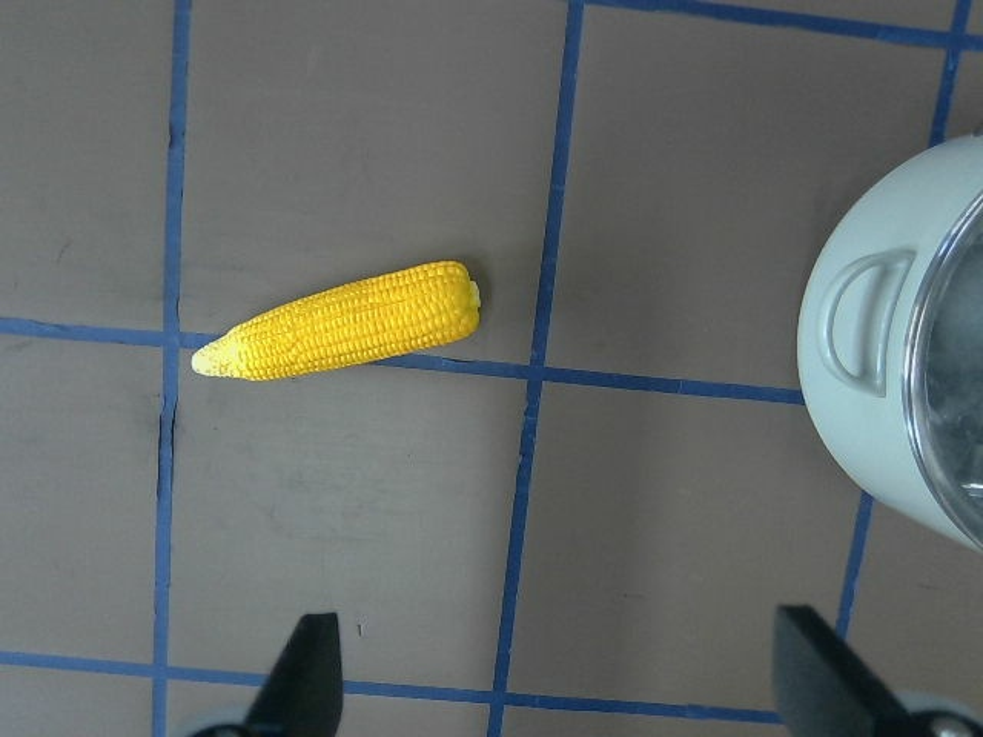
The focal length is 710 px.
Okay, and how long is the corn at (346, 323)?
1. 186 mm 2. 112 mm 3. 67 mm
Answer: 1. 186 mm
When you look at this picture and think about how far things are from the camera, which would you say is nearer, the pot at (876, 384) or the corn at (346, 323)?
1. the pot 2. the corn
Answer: 1. the pot
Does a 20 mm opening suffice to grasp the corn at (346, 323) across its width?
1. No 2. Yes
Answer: 1. No
